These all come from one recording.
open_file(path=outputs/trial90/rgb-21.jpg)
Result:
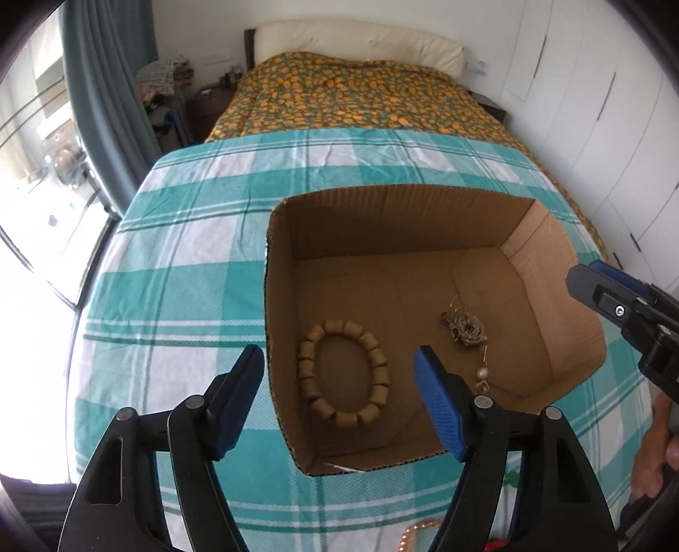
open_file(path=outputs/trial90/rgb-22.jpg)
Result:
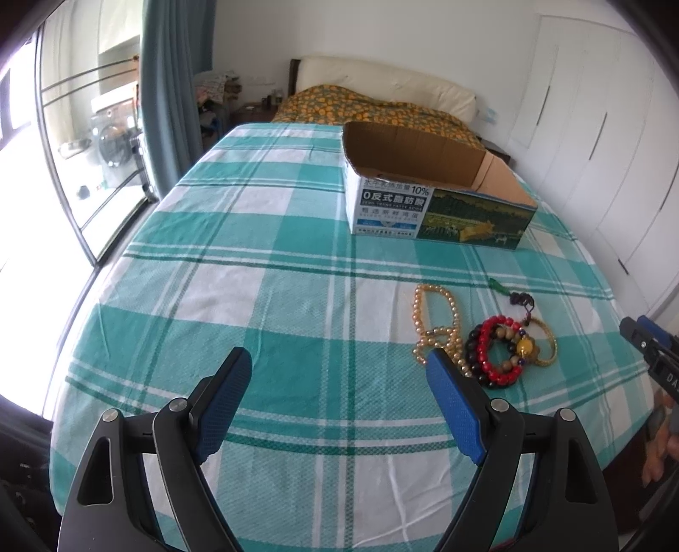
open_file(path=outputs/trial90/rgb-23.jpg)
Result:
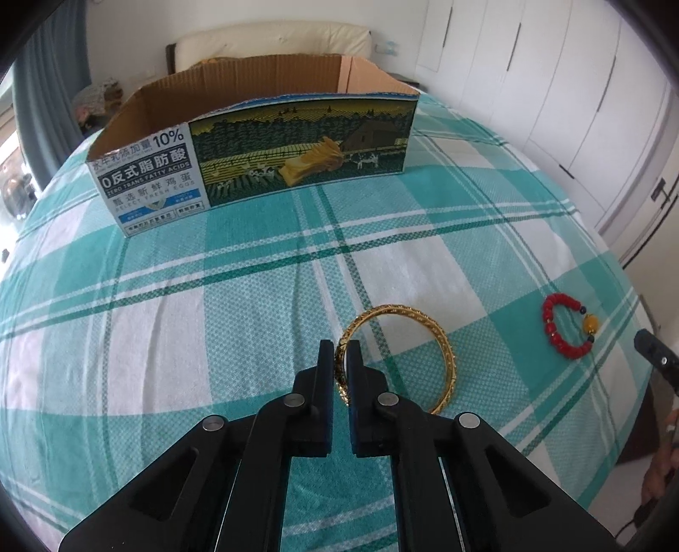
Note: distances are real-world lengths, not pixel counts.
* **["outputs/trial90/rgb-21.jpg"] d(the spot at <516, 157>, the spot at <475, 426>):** 667 millimeters.
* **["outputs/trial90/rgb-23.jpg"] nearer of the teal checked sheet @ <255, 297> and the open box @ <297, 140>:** The teal checked sheet.
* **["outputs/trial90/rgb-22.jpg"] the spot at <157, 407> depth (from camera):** 153 millimeters.
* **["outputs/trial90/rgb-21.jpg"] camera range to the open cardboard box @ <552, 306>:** 222 millimeters.
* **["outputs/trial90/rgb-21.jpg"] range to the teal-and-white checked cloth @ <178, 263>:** 272 millimeters.
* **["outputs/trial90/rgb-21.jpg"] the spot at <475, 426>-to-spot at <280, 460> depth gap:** 111 millimeters.
